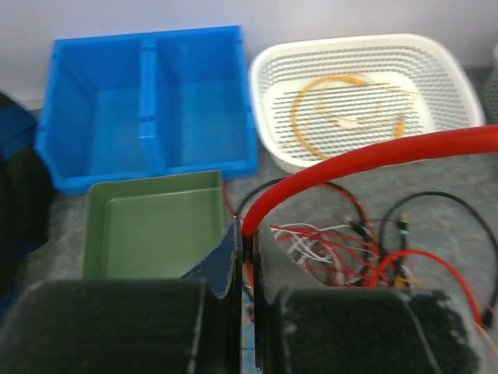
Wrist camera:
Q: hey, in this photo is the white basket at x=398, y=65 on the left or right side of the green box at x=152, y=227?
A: right
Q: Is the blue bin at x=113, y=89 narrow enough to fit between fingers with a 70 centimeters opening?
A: yes
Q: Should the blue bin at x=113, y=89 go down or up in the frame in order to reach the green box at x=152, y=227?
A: down
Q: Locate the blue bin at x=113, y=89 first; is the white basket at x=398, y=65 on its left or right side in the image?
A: right
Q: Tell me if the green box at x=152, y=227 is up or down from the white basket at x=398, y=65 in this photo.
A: down
